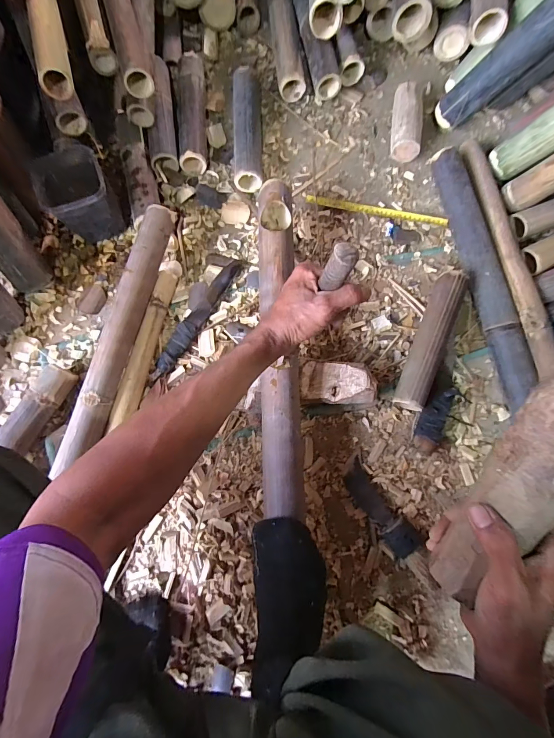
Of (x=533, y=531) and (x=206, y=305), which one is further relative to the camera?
(x=206, y=305)

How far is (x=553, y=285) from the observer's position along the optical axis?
1.996 feet

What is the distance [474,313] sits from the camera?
66.8cm

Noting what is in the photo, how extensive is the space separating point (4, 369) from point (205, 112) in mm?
670

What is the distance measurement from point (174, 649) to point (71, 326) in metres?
0.58

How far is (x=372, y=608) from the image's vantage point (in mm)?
560

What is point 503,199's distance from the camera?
67.7 centimetres

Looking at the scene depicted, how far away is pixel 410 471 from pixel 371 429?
0.10 m

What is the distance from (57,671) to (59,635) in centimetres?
1.4

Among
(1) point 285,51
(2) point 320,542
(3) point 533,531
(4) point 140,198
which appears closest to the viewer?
(3) point 533,531

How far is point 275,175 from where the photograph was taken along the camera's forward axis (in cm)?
72.6

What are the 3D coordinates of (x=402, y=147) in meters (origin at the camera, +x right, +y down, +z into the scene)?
(0.256, -0.450, 0.698)

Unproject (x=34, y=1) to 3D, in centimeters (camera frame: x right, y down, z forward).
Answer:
(-38.2, -57.9, 54.1)

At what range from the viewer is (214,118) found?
75.3 centimetres

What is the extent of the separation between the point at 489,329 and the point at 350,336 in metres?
0.25

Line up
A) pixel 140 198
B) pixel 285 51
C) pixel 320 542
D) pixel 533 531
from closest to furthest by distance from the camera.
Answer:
pixel 533 531
pixel 320 542
pixel 140 198
pixel 285 51

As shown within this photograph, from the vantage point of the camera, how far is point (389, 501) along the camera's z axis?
59.6 cm

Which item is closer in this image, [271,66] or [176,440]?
[176,440]

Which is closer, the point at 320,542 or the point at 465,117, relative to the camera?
the point at 320,542

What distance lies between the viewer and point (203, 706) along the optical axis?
0.34m

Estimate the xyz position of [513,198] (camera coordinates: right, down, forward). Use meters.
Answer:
(0.465, -0.335, 0.673)

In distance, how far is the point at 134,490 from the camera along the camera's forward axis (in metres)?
0.27

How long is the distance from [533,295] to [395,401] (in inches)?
12.02
